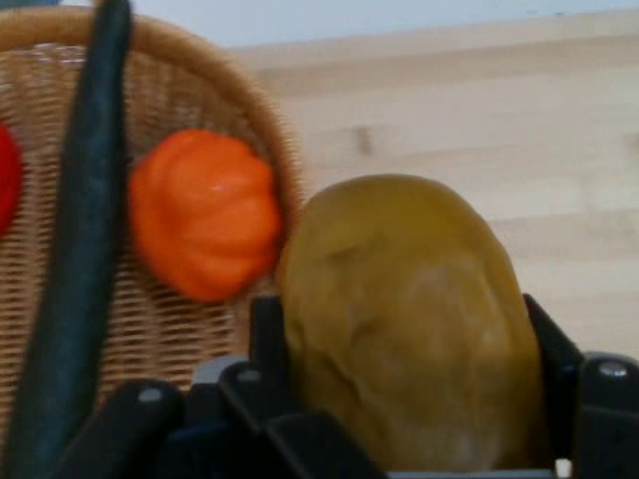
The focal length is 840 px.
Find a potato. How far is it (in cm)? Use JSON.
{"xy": [404, 320], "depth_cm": 15.0}
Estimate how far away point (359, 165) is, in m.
0.476
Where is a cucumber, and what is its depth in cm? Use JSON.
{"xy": [74, 262], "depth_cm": 37.8}
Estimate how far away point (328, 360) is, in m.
0.153
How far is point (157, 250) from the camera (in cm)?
39.8
